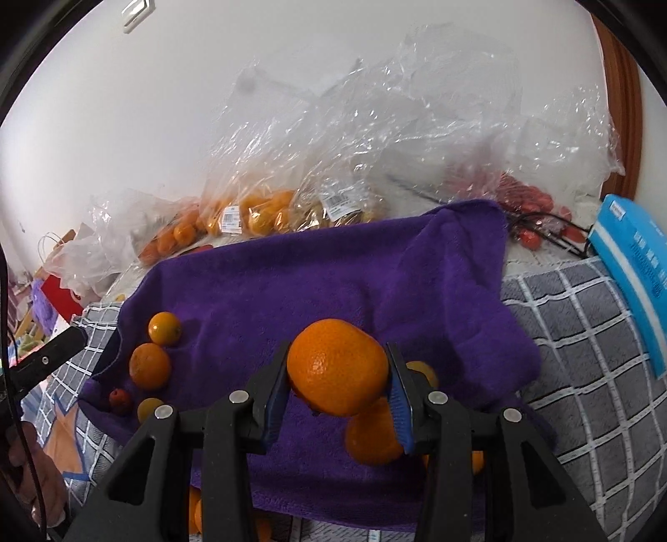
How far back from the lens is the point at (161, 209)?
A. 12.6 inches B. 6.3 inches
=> A
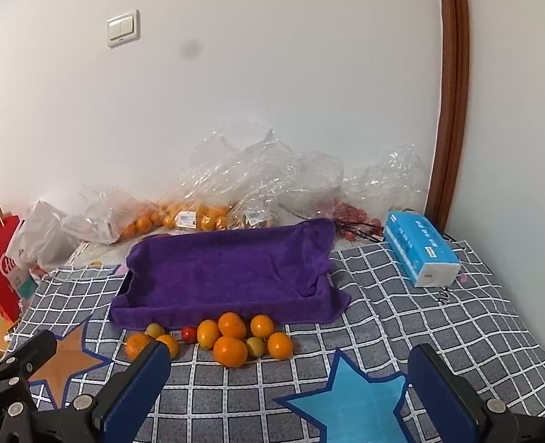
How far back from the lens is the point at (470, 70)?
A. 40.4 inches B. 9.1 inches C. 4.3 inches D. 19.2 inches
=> D
